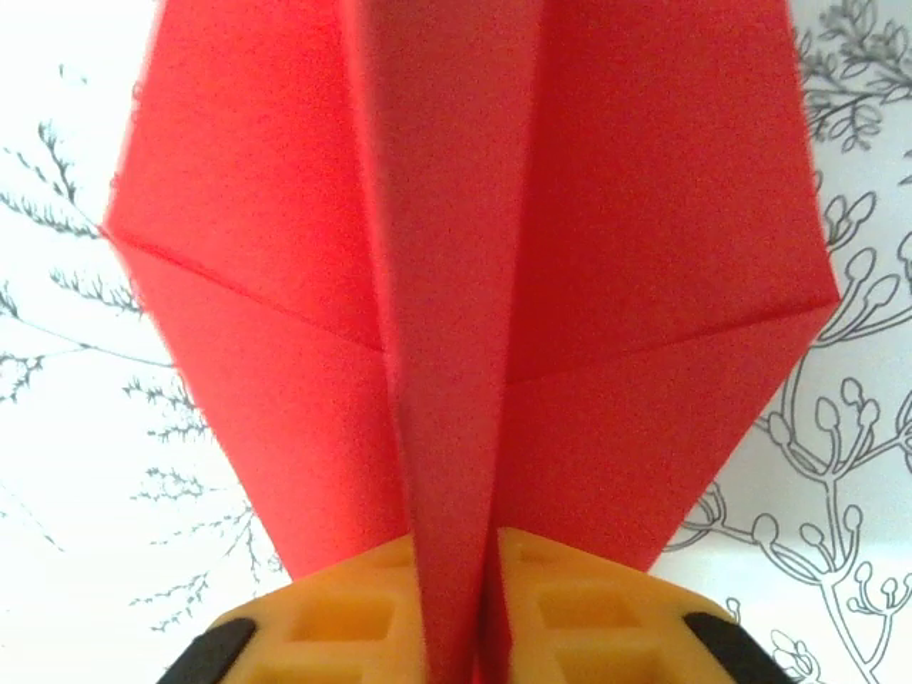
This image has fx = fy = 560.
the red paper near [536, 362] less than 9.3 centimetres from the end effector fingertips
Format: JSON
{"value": true}

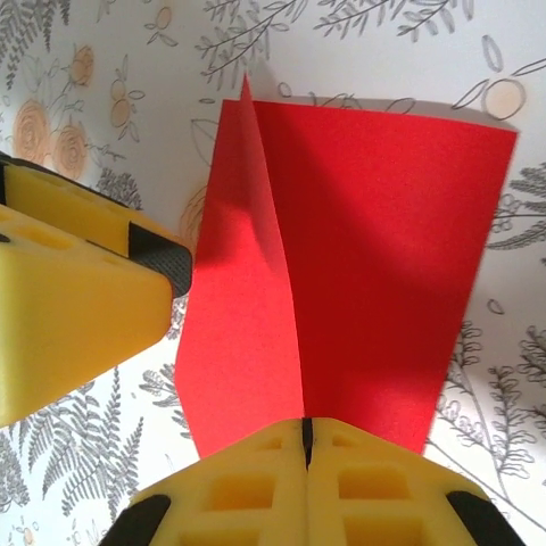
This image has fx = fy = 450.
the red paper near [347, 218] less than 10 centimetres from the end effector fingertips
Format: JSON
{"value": true}

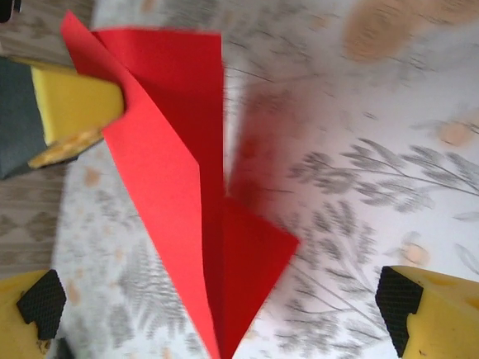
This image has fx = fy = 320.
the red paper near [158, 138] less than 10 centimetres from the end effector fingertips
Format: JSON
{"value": true}

